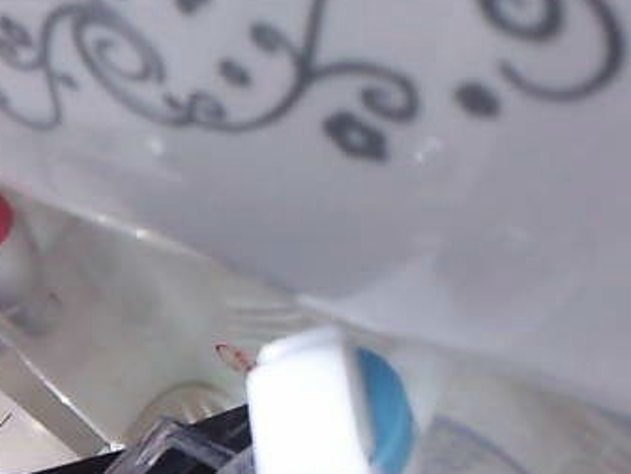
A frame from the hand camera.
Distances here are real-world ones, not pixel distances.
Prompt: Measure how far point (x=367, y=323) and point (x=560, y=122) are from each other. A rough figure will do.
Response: Roughly 5 centimeters in a straight line.

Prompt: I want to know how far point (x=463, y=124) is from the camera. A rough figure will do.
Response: 6 centimeters, roughly.

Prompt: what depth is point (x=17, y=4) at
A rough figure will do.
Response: The camera is 9 centimeters from point (x=17, y=4).

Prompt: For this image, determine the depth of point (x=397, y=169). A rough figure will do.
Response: Close to 7 centimeters.

